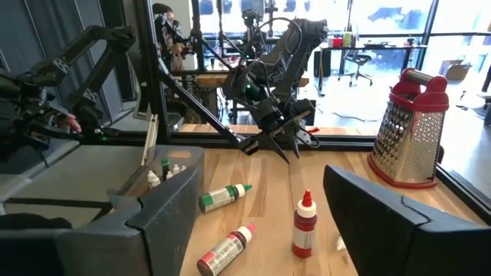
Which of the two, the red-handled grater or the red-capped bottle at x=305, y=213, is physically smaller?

the red-capped bottle

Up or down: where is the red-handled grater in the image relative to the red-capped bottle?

up

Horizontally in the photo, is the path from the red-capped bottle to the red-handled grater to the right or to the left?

right

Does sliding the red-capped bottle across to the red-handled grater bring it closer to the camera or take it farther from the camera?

farther

